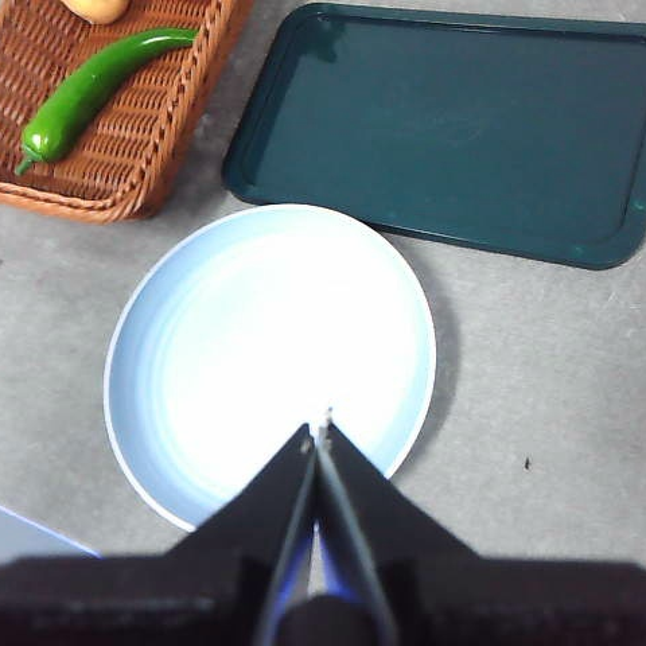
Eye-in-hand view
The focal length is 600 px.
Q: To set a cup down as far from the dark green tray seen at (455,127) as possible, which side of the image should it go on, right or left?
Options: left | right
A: left
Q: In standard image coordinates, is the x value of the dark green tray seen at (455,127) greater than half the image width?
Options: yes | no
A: yes
